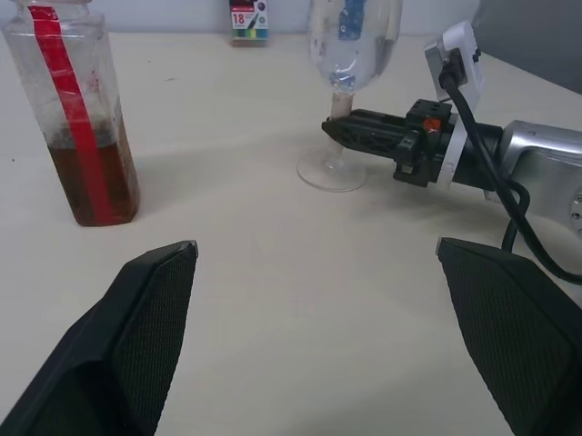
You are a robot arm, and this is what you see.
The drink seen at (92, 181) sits 0.241 m from the camera.
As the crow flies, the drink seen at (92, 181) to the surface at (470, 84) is 0.266 m.
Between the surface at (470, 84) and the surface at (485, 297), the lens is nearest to the surface at (485, 297).
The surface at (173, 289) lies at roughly 0.084 m from the camera.
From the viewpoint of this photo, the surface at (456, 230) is 0.302 m away.
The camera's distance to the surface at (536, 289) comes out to 0.069 m.
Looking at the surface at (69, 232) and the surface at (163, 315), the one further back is the surface at (69, 232).
